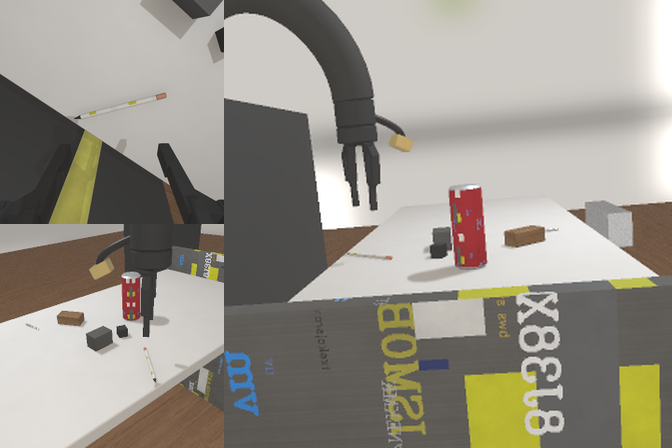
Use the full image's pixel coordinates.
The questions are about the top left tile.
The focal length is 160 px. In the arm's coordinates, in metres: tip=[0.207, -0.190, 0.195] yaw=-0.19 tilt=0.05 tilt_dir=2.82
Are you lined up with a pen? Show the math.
Pen: at (122, 106)
Where the gripper would land: (117, 103)
Error right in the image: about 0.006 m
Error up in the image: about -0.001 m
Image right, in the arm's axes = (cos(yaw), sin(yaw)) = (cos(-0.19), sin(-0.19)) = (0.982, -0.189)
Image up, in the arm's axes = (-sin(yaw), cos(yaw)) = (0.189, 0.982)
Move = error right * image right + error up * image up = 0.006 * (0.982, -0.189) + (-0.001) * (0.189, 0.982) = (0.006, -0.002) m
New position = tip + move = (0.207, -0.190) + (0.006, -0.002) = (0.213, -0.192) m
Distance to move = sqrt(0.006^2 + (-0.002)^2) = 0.006 m
Lined up (within 0.02 m)? 0.006 < 0.02, so yes
